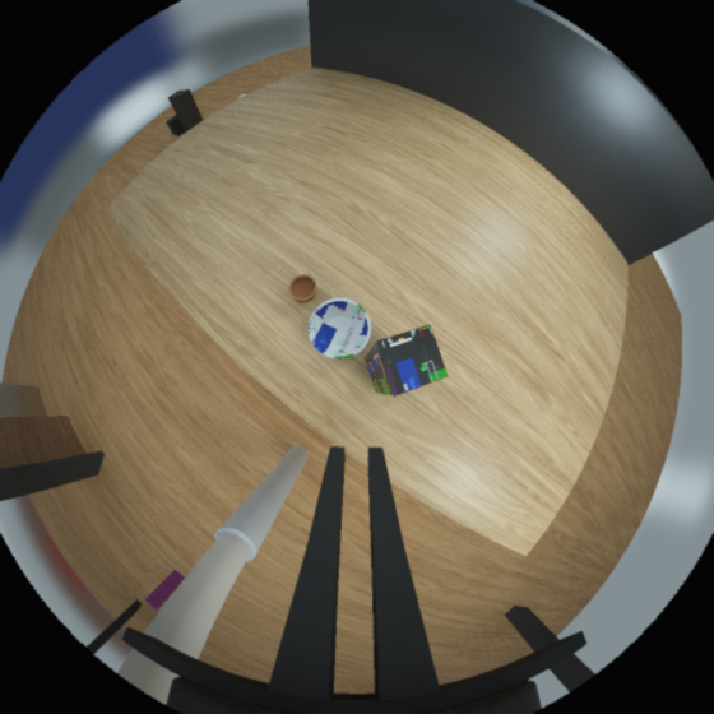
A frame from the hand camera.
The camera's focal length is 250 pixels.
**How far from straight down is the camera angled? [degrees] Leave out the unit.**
8

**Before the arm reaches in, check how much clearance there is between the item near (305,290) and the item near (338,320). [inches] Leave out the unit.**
1.0

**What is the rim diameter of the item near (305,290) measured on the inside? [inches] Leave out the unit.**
1.7

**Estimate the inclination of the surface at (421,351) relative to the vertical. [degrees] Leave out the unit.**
90

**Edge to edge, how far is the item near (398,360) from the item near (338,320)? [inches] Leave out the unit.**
0.5

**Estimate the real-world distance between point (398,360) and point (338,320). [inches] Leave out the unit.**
7.6

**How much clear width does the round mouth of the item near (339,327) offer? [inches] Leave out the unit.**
3.7

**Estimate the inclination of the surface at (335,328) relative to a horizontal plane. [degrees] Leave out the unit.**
0

